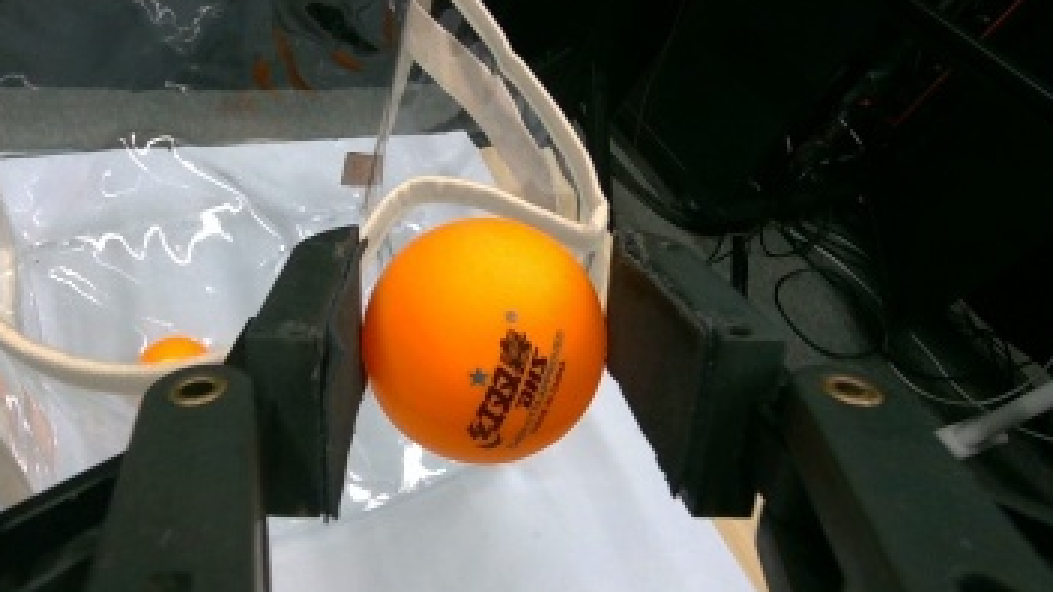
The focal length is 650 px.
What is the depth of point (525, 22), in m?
1.564
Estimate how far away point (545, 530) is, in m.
0.349
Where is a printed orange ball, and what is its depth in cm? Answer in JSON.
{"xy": [486, 339], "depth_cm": 7.6}
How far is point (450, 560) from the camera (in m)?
0.325
